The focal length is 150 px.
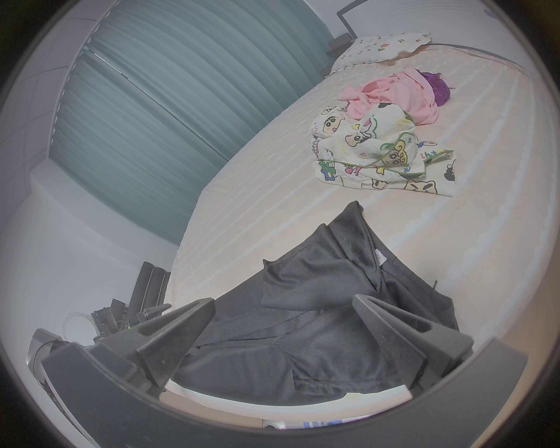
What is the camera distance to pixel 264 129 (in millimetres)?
1042

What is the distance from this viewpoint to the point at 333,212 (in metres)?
0.252

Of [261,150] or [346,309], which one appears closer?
[346,309]

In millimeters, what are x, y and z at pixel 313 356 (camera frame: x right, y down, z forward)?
(37, 147, 133)

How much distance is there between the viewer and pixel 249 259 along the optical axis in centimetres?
33.5

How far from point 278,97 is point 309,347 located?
1722 millimetres

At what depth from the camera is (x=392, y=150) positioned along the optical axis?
0.517ft

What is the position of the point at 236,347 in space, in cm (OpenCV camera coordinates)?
(-7.4, 21.2, 21.3)

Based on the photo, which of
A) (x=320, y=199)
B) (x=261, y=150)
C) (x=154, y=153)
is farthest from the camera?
(x=154, y=153)

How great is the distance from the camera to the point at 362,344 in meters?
0.116

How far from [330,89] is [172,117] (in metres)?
1.432

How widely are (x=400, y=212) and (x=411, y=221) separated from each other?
0.069ft

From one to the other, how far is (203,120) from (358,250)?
1683 millimetres

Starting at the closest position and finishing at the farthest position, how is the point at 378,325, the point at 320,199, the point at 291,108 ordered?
the point at 378,325, the point at 320,199, the point at 291,108

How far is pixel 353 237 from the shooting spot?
190mm

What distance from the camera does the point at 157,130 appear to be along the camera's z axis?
1.108 m

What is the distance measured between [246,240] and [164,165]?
1.705m

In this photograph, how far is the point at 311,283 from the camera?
0.192 meters

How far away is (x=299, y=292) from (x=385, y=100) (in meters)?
0.404

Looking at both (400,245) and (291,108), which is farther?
(291,108)

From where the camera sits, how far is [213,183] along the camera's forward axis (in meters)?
1.121

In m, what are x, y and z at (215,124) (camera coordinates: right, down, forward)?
(-0.630, -0.983, 1.250)

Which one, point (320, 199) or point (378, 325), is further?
point (320, 199)
